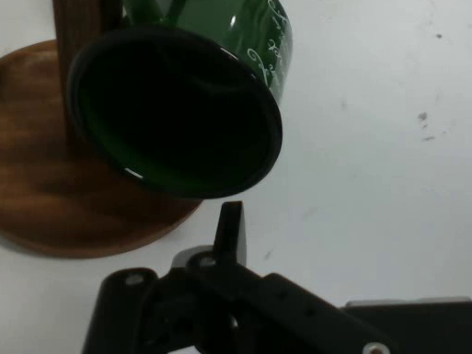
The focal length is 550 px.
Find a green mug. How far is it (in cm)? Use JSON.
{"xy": [174, 95], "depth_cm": 31.1}
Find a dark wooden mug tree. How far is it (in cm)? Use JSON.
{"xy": [51, 198], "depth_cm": 29.6}
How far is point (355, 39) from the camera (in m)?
0.428
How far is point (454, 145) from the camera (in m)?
0.390
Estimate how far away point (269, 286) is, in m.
0.120
